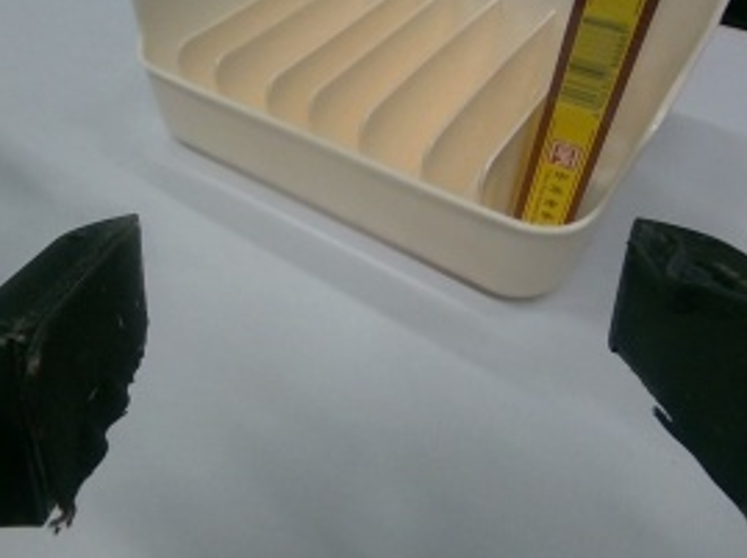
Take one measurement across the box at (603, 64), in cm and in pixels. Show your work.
Real span ≈ 2.3 cm
Edges: (563, 48), (629, 75)
Span in the image = sqrt((629 - 563)^2 + (75 - 48)^2) = 71 px
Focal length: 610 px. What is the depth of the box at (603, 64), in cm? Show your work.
Distance = focal length * real span / span in the image = 610 * 2.3 / 71 = 19.8 cm
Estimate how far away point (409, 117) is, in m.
0.256
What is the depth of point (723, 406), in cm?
7.0
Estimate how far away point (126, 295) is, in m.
0.082
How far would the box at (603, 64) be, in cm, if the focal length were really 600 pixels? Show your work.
Distance = focal length * real span / span in the image = 600 * 2.3 / 71 = 19.4 cm
